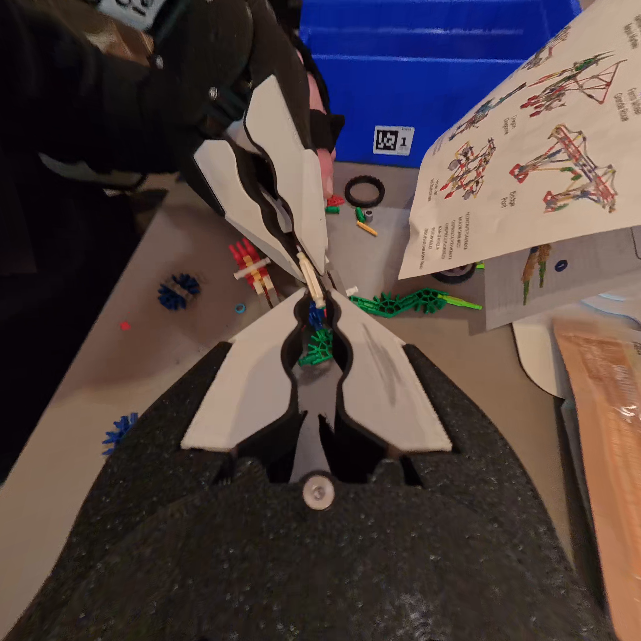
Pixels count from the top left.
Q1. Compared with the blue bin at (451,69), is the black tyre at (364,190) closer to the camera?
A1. No

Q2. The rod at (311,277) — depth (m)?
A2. 0.153 meters

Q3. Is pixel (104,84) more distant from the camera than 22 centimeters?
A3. Yes

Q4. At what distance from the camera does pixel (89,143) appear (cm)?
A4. 31.1 centimeters

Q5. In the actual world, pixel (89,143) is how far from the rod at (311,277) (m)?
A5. 0.356 meters

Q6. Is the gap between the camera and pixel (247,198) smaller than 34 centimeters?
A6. Yes

